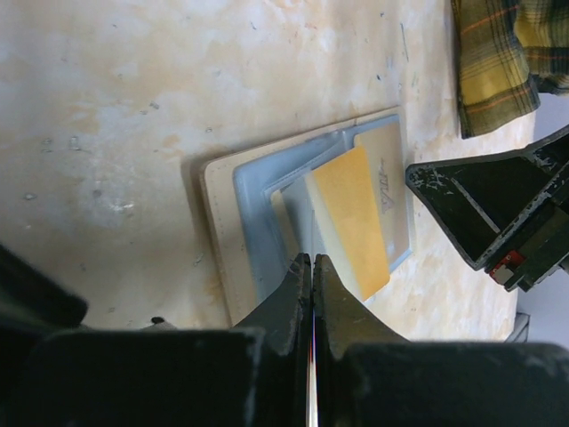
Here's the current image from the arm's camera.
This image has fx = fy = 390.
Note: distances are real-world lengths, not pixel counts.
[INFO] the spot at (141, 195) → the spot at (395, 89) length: 0.173 metres
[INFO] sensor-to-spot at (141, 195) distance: 0.133 metres
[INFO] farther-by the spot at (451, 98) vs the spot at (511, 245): 0.113 metres
